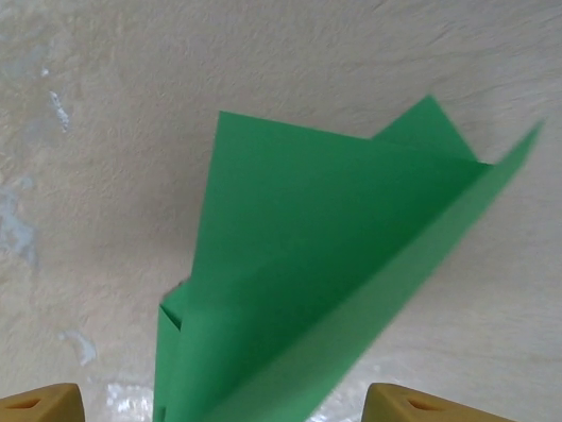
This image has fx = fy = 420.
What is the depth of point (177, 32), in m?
0.120
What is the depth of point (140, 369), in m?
0.144
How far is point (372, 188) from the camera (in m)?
0.118
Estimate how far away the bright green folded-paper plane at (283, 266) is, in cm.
12.9
